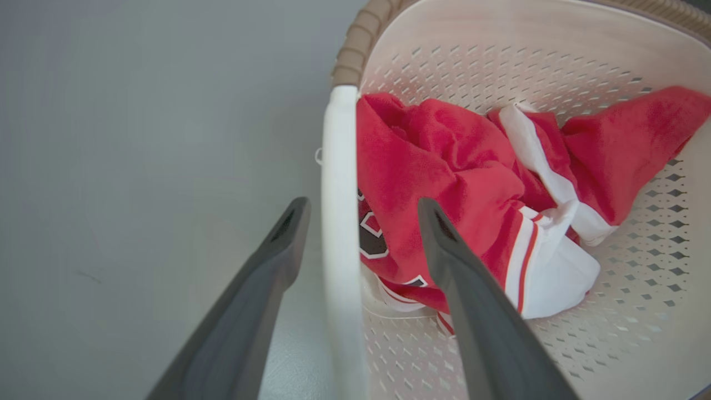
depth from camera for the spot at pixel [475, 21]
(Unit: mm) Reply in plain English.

Seen from the camera, the spot at pixel [475, 21] lies at a depth of 139 mm.

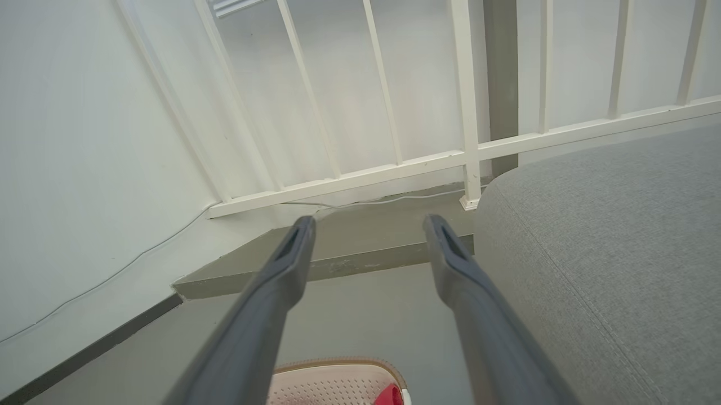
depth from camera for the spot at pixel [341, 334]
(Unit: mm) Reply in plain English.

Seen from the camera, the spot at pixel [341, 334] lies at a depth of 653 mm.

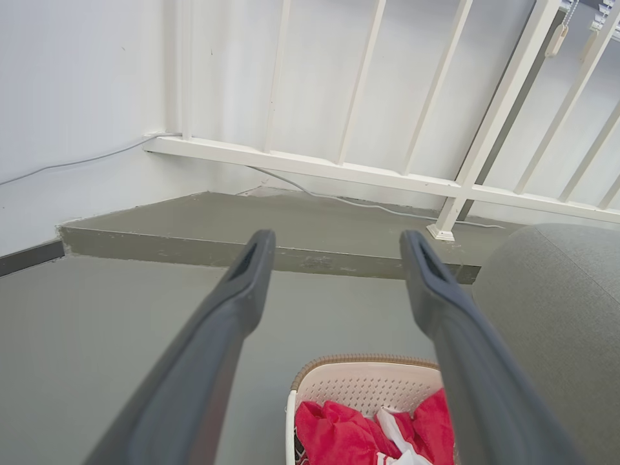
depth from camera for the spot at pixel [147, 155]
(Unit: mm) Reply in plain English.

Seen from the camera, the spot at pixel [147, 155] lies at a depth of 760 mm.

